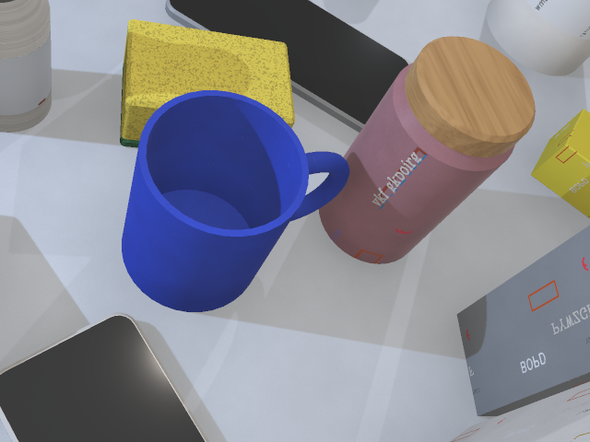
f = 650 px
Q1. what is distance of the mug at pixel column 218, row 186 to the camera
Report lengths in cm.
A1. 34.3

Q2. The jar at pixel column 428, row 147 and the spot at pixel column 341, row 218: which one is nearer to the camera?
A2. jar at pixel column 428, row 147

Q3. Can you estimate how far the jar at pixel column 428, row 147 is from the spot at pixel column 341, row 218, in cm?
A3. 8.0

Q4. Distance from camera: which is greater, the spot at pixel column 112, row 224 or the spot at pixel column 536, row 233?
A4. spot at pixel column 536, row 233

